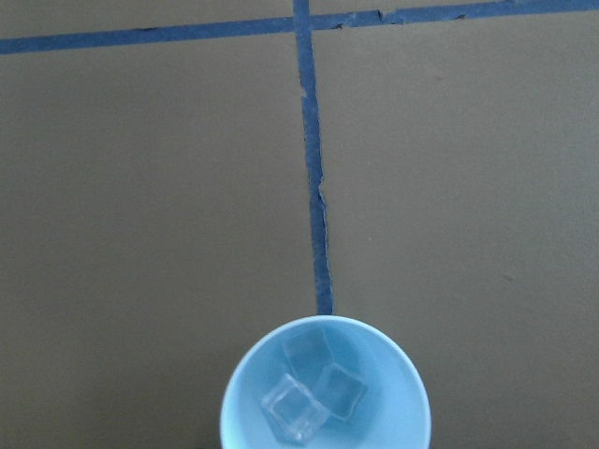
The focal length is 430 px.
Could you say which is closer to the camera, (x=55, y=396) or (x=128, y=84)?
(x=55, y=396)

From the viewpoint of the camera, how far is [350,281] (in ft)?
0.81

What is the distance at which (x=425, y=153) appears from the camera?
255 mm

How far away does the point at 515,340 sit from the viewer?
24.3 cm

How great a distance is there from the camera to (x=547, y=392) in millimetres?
240

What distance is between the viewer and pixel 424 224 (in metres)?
0.25

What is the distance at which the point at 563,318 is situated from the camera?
24.5 cm

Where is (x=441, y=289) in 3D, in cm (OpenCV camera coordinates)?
(8.0, 3.8, 24.6)

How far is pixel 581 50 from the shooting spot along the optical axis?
26.3cm

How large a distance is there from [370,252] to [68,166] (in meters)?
0.18

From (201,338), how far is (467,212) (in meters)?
0.17

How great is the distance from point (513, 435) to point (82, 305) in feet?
0.82

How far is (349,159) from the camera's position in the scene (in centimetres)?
25.5

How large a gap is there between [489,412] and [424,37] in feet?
0.72

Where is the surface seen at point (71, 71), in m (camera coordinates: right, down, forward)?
(-0.138, -0.092, 0.261)

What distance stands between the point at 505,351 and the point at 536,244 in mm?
64

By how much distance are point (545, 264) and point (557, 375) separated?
0.204ft

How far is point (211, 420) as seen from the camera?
23.8 centimetres

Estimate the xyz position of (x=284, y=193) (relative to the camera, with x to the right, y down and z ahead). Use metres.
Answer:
(-0.009, -0.018, 0.253)
